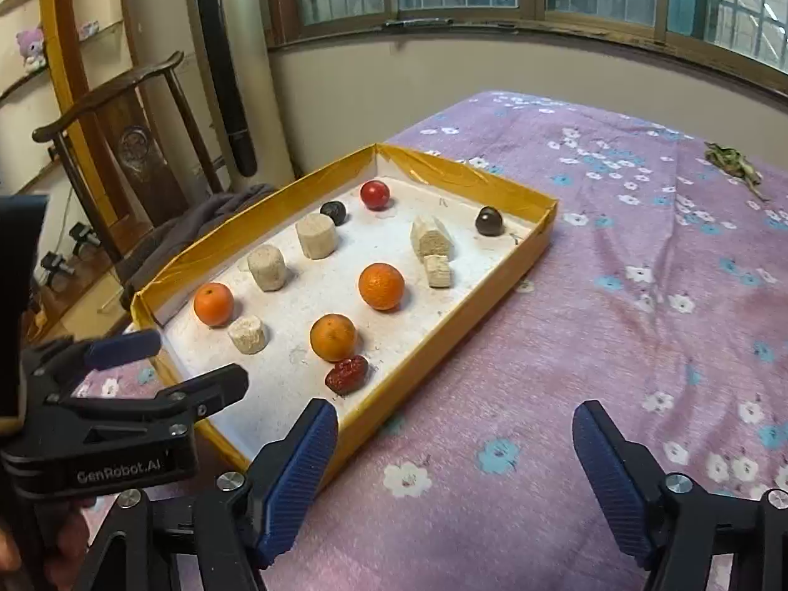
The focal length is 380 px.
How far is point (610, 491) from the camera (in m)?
0.084
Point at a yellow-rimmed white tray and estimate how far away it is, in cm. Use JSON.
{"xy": [492, 286], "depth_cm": 26.0}
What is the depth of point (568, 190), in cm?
41.4
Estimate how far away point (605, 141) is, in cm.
52.2
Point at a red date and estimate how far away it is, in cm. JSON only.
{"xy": [346, 374], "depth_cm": 22.6}
